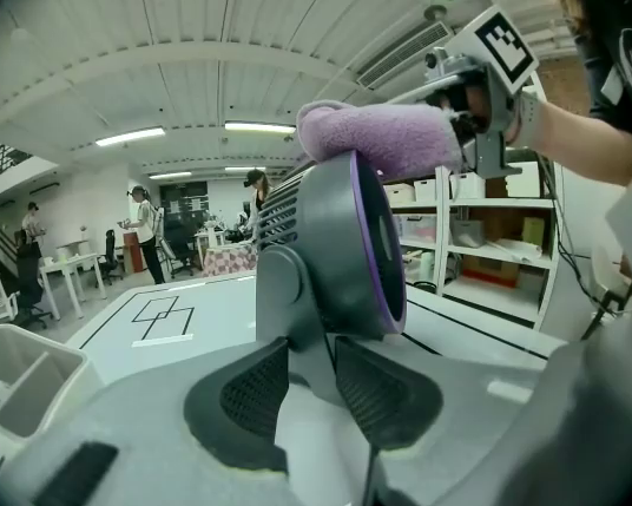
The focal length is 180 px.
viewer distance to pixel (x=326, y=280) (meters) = 0.092
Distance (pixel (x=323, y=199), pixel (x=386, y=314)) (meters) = 0.069
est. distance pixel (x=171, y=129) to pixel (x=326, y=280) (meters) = 4.320
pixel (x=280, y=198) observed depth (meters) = 0.120
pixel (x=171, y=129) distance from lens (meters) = 2.395
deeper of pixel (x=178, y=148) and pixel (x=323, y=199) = pixel (x=178, y=148)
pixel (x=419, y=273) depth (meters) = 1.693
